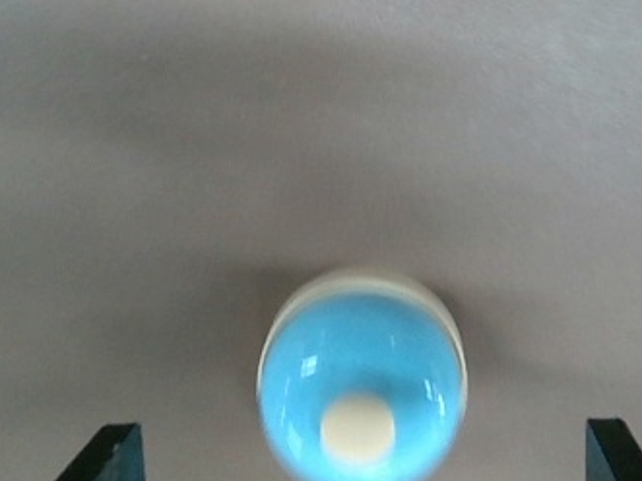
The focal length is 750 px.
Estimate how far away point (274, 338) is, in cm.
20.2
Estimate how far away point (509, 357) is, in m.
0.233
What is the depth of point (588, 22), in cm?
22.0
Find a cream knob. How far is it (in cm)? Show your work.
Position in the image: (357, 429)
Edge pixels: (322, 430), (394, 430)
Span in pixels = 394 - 322 = 72 px
Physical span ~ 1.8 cm
Depth = focal length * physical span / span in pixels = 750 * 1.8 / 72 = 18.8 cm
